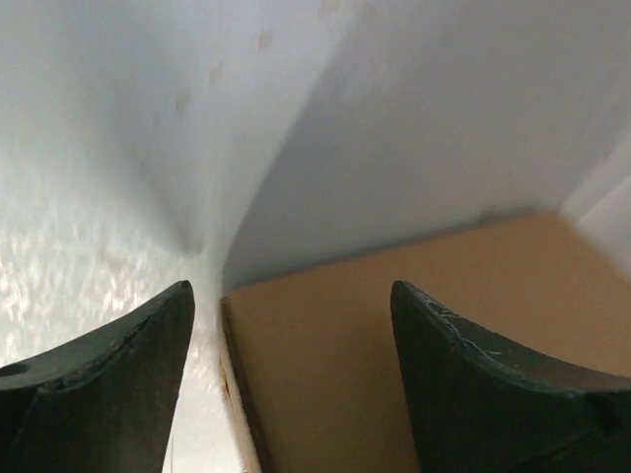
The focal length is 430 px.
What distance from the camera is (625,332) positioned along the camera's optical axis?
0.16 metres

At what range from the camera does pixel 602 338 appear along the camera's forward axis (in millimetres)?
161

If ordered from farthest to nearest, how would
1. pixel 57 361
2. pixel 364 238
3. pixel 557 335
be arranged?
pixel 364 238, pixel 557 335, pixel 57 361

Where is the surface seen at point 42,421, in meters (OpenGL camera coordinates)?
(-0.039, -0.027, -0.059)

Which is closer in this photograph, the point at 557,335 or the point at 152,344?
the point at 152,344

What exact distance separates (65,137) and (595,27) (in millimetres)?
181

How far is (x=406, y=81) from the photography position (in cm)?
13.9

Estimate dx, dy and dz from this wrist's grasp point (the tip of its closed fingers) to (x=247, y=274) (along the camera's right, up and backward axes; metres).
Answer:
(-0.019, 0.003, -0.023)

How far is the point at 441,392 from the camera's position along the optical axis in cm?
9.8

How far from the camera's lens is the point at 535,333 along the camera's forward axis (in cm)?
16.1

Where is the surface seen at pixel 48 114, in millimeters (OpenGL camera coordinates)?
(-66, 30, -102)

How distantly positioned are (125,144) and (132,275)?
0.05 m

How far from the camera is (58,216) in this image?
12.1 cm

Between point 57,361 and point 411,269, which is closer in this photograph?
point 57,361

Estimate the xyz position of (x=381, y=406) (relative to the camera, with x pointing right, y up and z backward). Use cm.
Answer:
(2.1, -5.5, -13.7)

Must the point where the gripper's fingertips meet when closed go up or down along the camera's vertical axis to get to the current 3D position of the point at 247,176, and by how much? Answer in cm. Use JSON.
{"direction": "up", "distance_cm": 3.8}

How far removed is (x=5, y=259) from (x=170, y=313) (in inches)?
2.19

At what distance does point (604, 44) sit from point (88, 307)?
0.22 meters

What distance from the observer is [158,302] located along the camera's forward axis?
0.12m

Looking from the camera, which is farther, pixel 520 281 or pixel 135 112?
pixel 520 281

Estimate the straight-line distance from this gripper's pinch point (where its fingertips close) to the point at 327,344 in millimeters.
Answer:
25

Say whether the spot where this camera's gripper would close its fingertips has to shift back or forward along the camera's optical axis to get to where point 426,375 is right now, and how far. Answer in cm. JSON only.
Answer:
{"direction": "back", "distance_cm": 4.1}

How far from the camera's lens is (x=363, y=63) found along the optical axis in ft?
0.42

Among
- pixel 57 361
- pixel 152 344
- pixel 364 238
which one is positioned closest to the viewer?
pixel 57 361

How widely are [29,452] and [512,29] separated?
0.17 meters

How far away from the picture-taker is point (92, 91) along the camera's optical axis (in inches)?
4.04

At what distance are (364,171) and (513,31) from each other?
0.07 metres
